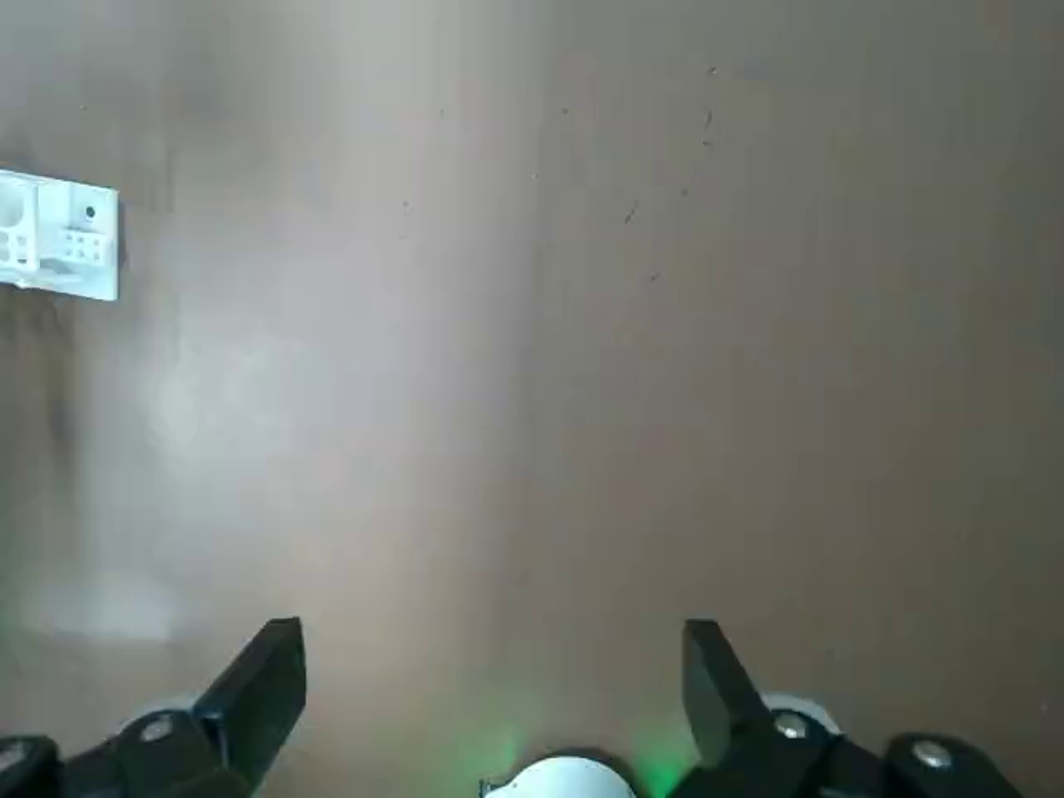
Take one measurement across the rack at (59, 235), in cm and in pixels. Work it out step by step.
True span ≈ 9.9 cm
Edges: (59, 180), (59, 293)
Span in the image = 293 - 180 = 113 px
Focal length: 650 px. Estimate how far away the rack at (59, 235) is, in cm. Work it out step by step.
Depth = focal length * true span / span in the image = 650 * 9.9 / 113 = 56.9 cm
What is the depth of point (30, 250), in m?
0.526
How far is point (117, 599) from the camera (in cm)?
65.7
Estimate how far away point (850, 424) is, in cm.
57.4
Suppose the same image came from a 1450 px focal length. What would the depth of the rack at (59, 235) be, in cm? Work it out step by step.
Depth = focal length * true span / span in the image = 1450 * 9.9 / 113 = 127.0 cm
